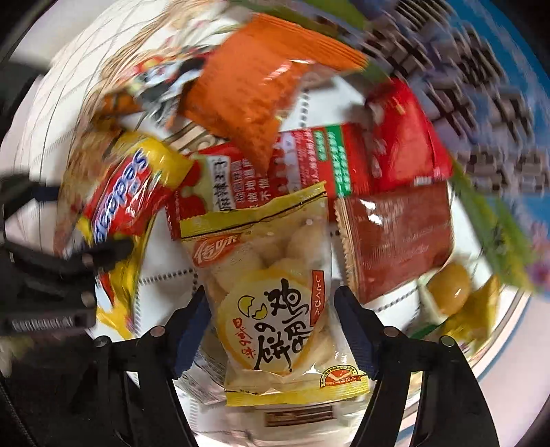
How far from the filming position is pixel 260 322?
9.6cm

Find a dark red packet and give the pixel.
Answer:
(395, 237)

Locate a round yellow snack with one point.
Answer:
(447, 285)

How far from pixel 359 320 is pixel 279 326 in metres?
0.038

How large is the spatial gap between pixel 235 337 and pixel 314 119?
0.427 ft

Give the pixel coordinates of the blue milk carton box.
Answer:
(498, 103)

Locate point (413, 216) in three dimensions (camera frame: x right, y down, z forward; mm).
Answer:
(79, -9, 104)

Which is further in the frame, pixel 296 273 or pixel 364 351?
pixel 296 273

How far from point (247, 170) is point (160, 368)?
0.105 m

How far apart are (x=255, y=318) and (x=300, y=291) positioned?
25 mm

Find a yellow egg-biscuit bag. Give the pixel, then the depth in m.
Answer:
(275,292), 0.096 m

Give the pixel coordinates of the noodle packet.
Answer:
(117,203)

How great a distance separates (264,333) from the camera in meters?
0.096

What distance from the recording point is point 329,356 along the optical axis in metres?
0.104

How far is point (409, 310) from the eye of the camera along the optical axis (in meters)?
0.126

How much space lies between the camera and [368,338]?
67mm

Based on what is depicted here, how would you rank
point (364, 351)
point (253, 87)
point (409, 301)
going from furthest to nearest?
point (409, 301) > point (253, 87) > point (364, 351)

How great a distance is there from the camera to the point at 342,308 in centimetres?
9.5

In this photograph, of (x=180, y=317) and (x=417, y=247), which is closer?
(x=180, y=317)

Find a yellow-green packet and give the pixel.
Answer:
(481, 309)

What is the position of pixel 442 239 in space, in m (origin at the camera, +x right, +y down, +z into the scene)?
(0.108, 0.005, 0.107)

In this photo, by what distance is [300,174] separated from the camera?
116mm

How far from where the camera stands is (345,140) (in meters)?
0.113
